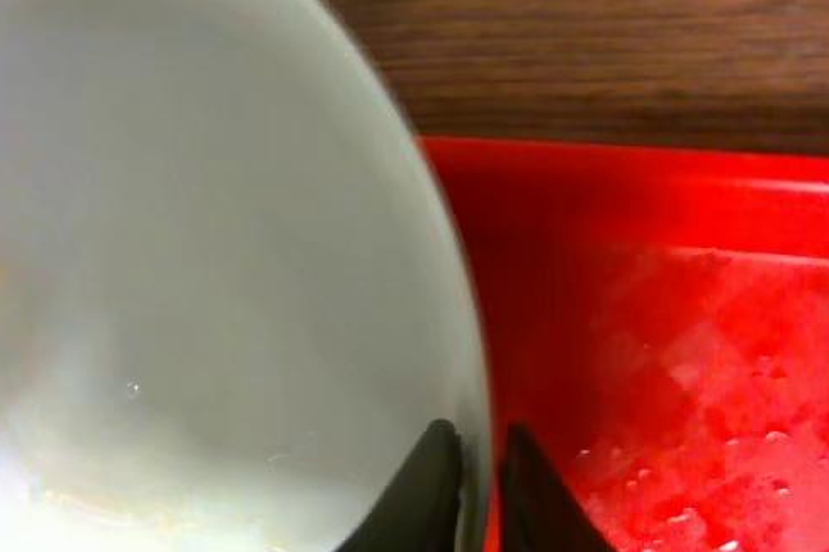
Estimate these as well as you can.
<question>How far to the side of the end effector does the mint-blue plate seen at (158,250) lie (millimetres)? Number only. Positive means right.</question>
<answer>-65</answer>
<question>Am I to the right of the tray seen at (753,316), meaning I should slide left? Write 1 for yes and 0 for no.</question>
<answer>0</answer>
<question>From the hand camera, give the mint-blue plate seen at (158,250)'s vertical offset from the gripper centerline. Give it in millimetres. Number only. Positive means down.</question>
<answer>-23</answer>
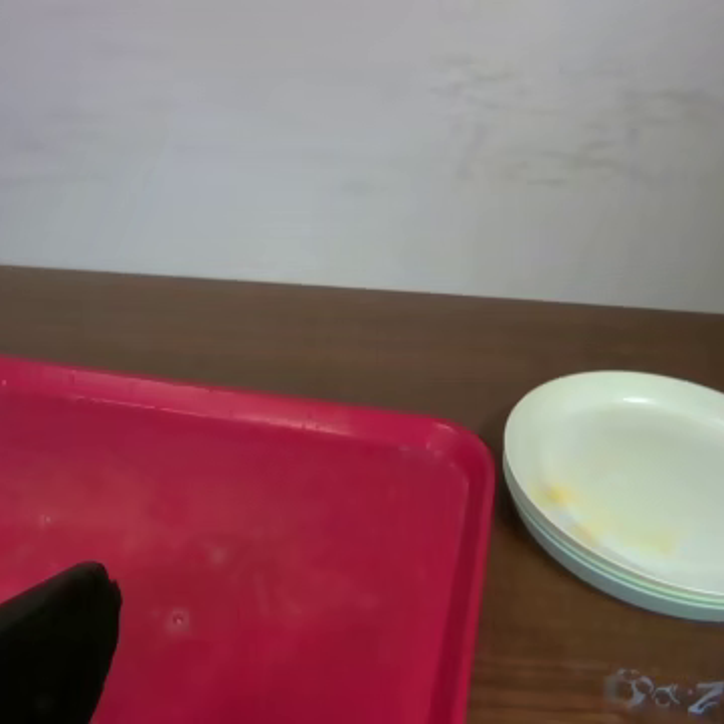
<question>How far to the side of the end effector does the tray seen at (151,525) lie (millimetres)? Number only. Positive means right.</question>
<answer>-143</answer>
